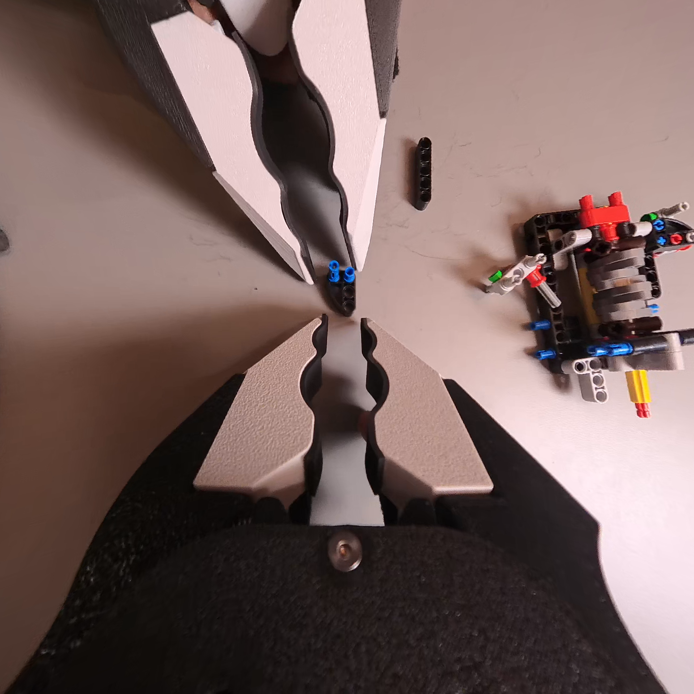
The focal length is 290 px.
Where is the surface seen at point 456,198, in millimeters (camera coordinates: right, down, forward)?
(64, -87, 171)

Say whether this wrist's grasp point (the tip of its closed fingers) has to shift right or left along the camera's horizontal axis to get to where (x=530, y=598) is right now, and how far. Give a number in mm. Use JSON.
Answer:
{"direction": "right", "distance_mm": 28}

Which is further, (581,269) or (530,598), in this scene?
(581,269)

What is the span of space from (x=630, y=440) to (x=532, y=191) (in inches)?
5.97

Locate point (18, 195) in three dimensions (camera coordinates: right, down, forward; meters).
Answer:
(-0.179, -0.083, 0.158)

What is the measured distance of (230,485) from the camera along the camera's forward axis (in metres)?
0.064

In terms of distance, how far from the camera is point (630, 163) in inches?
6.99

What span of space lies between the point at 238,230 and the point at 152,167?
0.060m

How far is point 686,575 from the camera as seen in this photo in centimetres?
15.5

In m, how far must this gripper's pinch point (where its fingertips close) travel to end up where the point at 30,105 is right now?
0.215

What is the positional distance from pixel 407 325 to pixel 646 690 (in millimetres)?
136

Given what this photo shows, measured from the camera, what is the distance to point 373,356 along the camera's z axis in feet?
0.345

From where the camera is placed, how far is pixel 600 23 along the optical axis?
18.6 cm

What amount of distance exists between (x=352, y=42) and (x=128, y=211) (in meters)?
0.140

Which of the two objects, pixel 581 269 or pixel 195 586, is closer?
pixel 195 586

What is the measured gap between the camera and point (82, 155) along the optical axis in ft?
0.532

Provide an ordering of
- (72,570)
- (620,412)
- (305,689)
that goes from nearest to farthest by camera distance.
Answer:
(305,689) → (72,570) → (620,412)

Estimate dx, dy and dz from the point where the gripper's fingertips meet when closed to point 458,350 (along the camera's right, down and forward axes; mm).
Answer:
(62, 17, 9)

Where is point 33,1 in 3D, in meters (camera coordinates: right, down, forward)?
(-0.183, -0.201, 0.170)

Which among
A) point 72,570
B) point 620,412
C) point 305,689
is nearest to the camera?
point 305,689

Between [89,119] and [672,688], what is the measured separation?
0.436m

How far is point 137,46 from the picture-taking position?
94mm

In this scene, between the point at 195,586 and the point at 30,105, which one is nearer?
the point at 195,586

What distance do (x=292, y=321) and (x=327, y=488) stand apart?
0.294ft

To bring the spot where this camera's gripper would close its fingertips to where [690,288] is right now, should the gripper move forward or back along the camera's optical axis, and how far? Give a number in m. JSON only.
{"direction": "forward", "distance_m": 0.018}

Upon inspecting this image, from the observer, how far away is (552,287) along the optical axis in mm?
161

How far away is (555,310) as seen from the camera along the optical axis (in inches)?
6.28
